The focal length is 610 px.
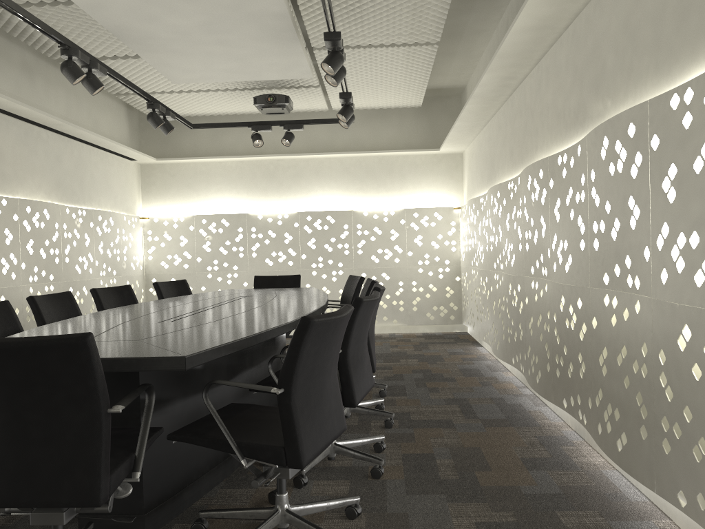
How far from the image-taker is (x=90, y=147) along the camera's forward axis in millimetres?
5844

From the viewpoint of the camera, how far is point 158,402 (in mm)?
2119

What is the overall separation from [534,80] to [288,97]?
2.49 metres

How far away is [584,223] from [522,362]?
5.03ft

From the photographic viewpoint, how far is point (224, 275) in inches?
272

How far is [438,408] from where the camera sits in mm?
3601

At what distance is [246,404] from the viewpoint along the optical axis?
2250 millimetres

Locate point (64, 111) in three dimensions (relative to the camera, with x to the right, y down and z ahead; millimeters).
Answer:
(-2535, -1342, 5372)

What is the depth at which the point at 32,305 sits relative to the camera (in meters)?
3.20

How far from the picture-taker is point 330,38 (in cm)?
311

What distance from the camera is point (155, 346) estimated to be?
193 cm

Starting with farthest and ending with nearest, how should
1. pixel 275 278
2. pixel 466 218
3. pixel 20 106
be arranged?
pixel 466 218 > pixel 275 278 > pixel 20 106

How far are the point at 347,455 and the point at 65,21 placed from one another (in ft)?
10.9

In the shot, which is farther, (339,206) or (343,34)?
(339,206)

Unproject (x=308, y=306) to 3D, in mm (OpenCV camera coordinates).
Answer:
(-237, 222, 3257)

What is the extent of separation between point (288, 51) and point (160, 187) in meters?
3.88

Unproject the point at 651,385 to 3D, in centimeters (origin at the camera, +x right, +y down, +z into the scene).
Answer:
(100, 40, 204)

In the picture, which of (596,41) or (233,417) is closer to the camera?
(233,417)

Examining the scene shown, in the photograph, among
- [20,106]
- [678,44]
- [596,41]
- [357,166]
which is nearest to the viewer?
[678,44]

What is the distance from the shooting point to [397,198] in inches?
273

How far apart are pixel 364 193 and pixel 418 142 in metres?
0.84

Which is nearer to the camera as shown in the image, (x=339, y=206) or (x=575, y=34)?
(x=575, y=34)

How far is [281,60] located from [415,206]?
132 inches
